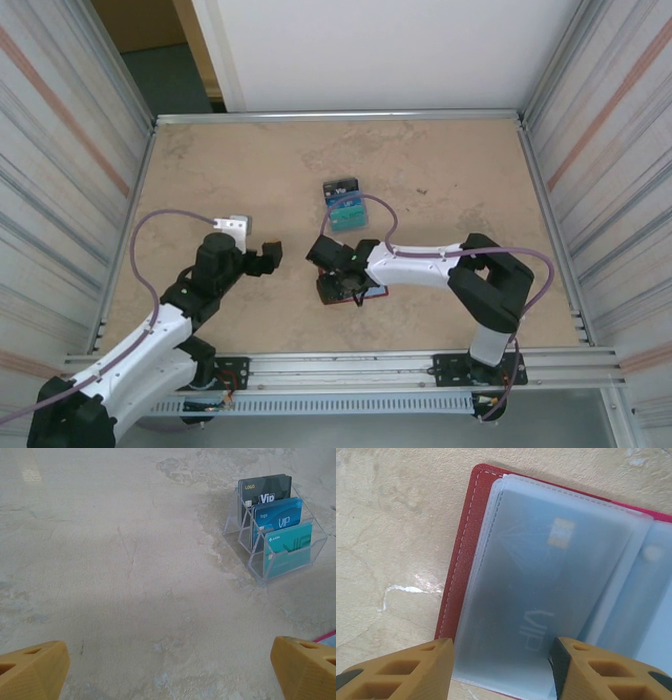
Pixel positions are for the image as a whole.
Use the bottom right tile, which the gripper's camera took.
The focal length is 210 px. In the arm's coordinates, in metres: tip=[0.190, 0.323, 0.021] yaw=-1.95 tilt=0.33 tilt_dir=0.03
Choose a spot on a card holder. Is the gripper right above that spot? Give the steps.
Card holder: pixel (456, 584)
Going straight down, the gripper lands at: (504, 646)
Error right in the picture ≈ -0.024 m
Error up in the picture ≈ 0.027 m
Picture right, in the arm's axes = (cos(yaw), sin(yaw)) = (cos(-1.95), sin(-1.95)) = (-0.370, -0.929)
Picture up, in the arm's axes = (-sin(yaw), cos(yaw)) = (0.929, -0.370)
Move = error right * picture right + error up * picture up = -0.024 * (-0.370, -0.929) + 0.027 * (0.929, -0.370) = (0.034, 0.012) m
New position = tip + move = (0.190, 0.323) + (0.034, 0.012) = (0.224, 0.335) m
Distance to move = sqrt(0.034^2 + 0.012^2) = 0.036 m
Lined up (within 0.02 m)? 0.036 >= 0.02, so no
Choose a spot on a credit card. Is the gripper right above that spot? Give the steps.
Credit card: pixel (546, 579)
Going straight down, the gripper lands at: (504, 646)
Error right in the picture ≈ 0.018 m
Error up in the picture ≈ 0.032 m
Picture right, in the arm's axes = (cos(yaw), sin(yaw)) = (cos(-1.95), sin(-1.95)) = (-0.370, -0.929)
Picture up, in the arm's axes = (-sin(yaw), cos(yaw)) = (0.929, -0.370)
Move = error right * picture right + error up * picture up = 0.018 * (-0.370, -0.929) + 0.032 * (0.929, -0.370) = (0.023, -0.029) m
New position = tip + move = (0.190, 0.323) + (0.023, -0.029) = (0.213, 0.294) m
Distance to move = sqrt(0.023^2 + (-0.029)^2) = 0.037 m
Lined up (within 0.02 m)? 0.037 >= 0.02, so no
